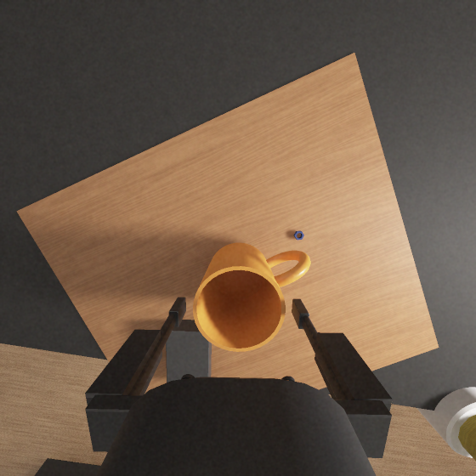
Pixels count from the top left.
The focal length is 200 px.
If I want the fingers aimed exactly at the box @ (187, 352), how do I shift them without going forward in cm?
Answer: left by 6.0 centimetres / down by 9.5 centimetres
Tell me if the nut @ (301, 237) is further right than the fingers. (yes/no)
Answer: yes
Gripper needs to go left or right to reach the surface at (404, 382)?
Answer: right
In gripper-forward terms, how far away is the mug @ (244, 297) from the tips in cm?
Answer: 8.0 centimetres
